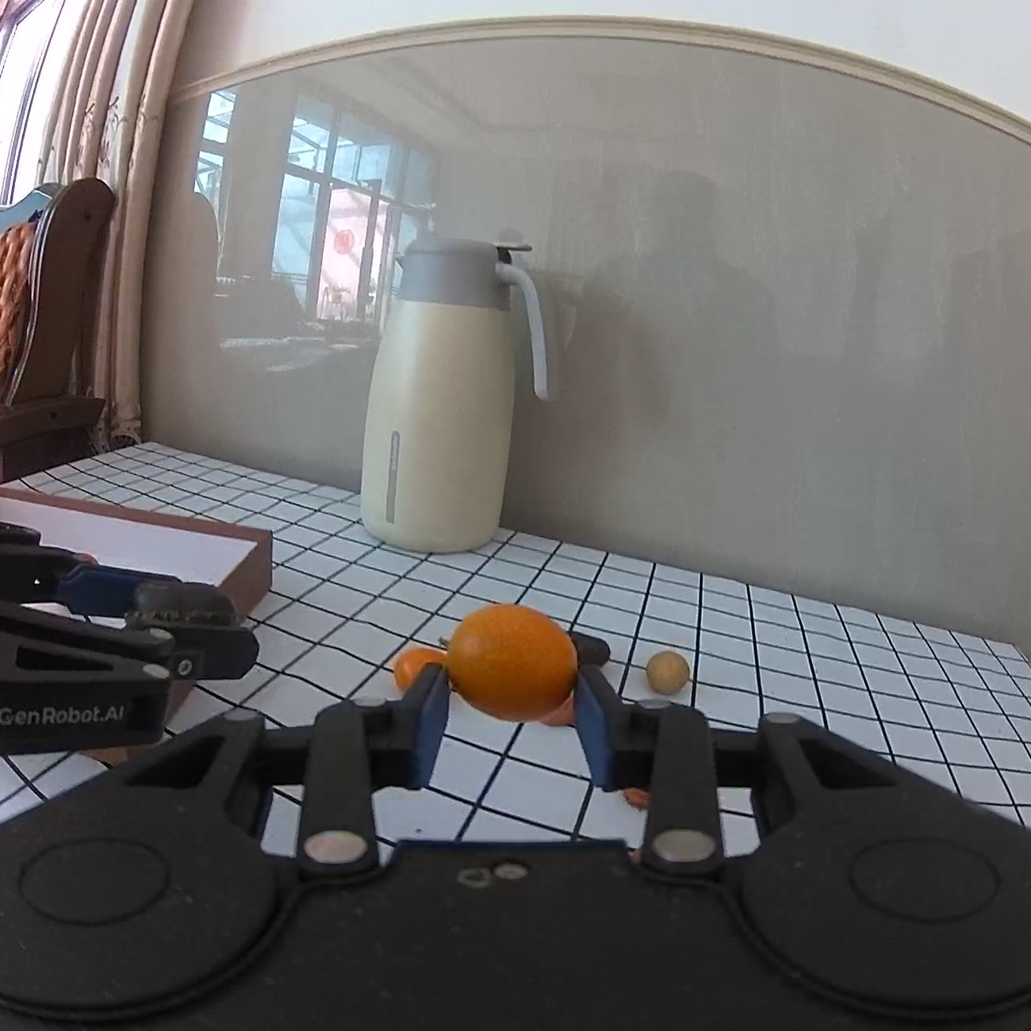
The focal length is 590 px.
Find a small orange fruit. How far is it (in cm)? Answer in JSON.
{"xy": [511, 660], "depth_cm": 13.8}
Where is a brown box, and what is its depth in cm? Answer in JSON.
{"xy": [238, 570], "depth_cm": 34.8}
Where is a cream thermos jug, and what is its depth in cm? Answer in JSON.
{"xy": [440, 395], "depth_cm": 47.2}
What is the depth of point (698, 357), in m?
0.526
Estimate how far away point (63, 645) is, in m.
0.110
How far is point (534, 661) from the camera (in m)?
0.139
